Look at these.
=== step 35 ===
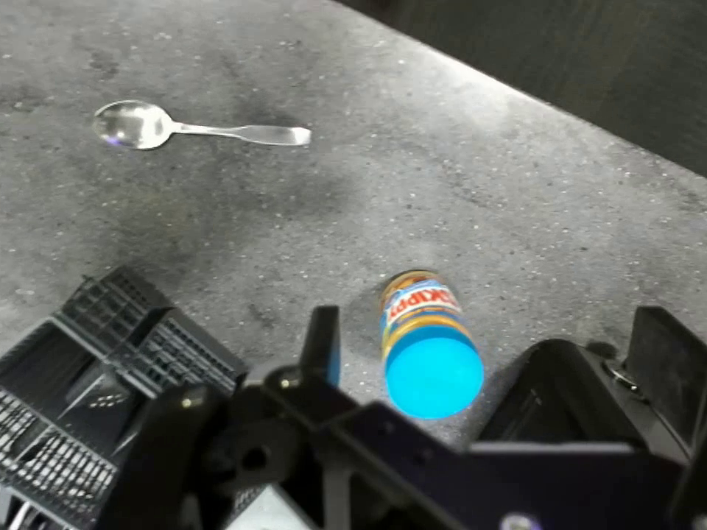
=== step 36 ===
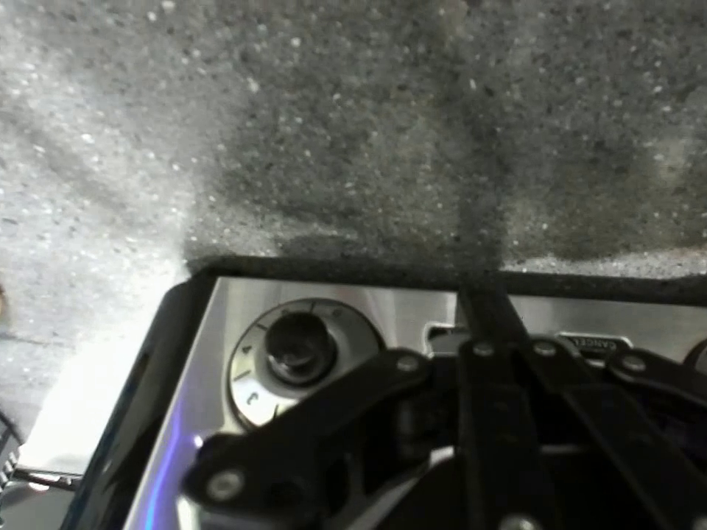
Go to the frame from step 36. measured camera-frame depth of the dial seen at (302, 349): 16 cm
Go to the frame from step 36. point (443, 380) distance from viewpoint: 12 cm
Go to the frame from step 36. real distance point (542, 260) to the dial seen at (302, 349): 9 cm
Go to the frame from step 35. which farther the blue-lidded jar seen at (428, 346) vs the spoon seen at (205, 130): the spoon
